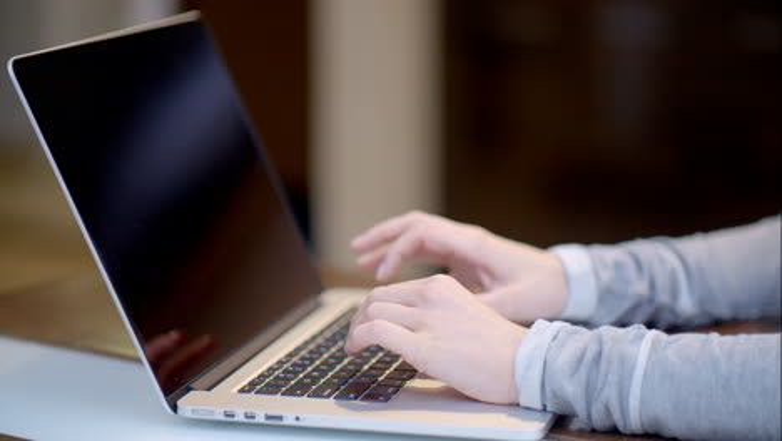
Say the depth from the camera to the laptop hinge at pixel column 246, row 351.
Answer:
It's 1183 mm away.
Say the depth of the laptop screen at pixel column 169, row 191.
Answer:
It's 1175 mm away.
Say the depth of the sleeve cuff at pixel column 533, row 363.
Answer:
It's 1057 mm away.
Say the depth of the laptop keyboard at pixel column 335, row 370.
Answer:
It's 1145 mm away.
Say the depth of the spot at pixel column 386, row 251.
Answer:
It's 1326 mm away.
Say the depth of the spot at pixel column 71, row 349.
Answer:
It's 1238 mm away.
